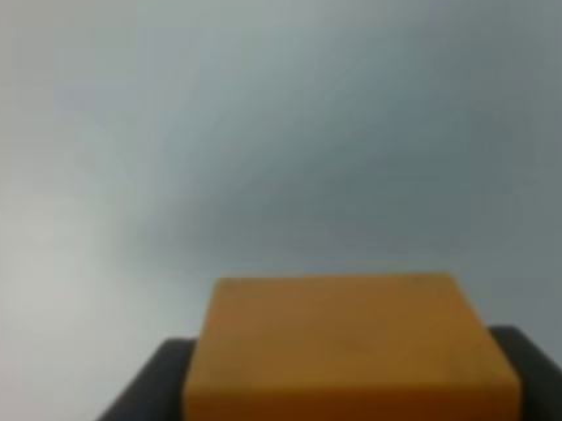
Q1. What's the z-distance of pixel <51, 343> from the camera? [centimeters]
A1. 20.2 cm

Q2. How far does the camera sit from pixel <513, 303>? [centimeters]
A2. 20.2 cm

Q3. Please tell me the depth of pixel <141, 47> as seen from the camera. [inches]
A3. 7.5 in

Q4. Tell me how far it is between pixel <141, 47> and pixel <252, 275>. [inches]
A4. 2.5 in

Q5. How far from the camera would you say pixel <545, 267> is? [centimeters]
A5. 20.1 cm

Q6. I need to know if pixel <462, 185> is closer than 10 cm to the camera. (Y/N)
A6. N

